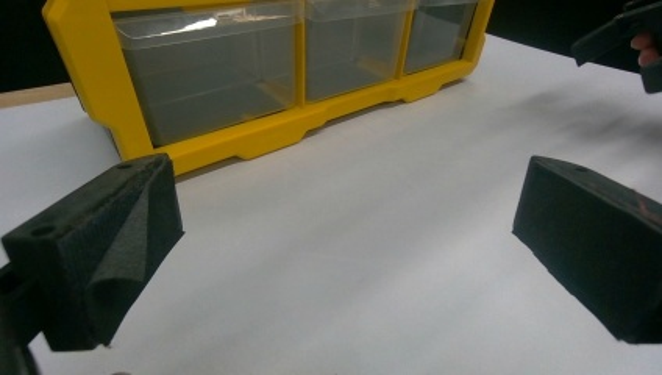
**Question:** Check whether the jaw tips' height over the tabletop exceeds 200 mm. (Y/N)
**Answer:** N

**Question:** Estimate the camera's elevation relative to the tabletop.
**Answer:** About 151 mm

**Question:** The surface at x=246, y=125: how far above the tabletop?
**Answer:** About 25 mm

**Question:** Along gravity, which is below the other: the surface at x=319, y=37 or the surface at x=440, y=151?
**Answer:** The surface at x=440, y=151

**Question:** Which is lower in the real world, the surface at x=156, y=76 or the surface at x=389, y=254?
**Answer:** The surface at x=389, y=254

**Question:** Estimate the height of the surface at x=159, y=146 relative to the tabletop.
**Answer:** About 27 mm

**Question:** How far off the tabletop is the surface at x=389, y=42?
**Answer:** About 65 mm

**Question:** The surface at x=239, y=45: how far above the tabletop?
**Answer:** About 83 mm

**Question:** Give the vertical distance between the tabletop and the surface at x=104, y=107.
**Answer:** About 65 mm

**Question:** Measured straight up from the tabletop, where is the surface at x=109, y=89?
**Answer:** About 74 mm

